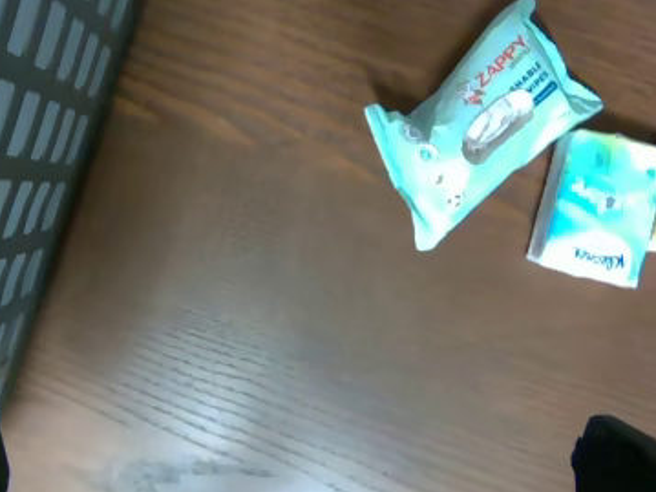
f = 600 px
Seen from my wrist camera, is the teal wipes pack at (508,103) above or below my line, and how far, in centimeters?

Shift 0.4 cm up to line up.

The gripper must shift which way to line up with the teal wipes pack at (508,103), left or right?

The answer is right.

How far forward until the jaws are level with the teal wipes pack at (508,103), in centimeters?

Approx. 22.6 cm.

